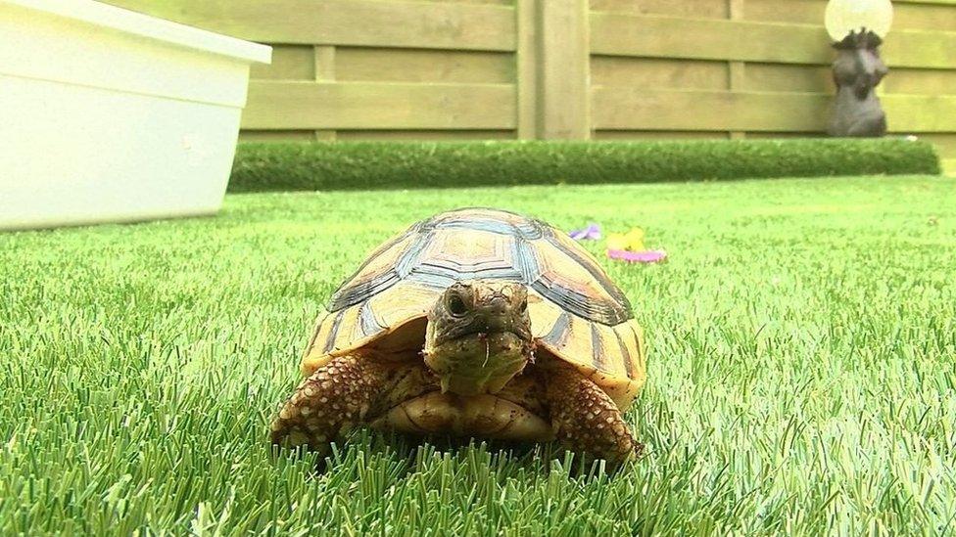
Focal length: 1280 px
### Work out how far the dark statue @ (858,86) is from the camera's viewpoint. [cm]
360.4 cm.

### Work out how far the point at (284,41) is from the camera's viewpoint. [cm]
312.1 cm.

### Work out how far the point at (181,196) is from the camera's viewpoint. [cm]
220.9 cm.

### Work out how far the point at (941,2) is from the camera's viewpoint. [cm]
398.6 cm.

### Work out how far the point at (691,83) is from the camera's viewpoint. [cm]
362.0 cm.

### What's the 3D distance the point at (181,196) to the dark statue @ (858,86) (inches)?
84.6 in.

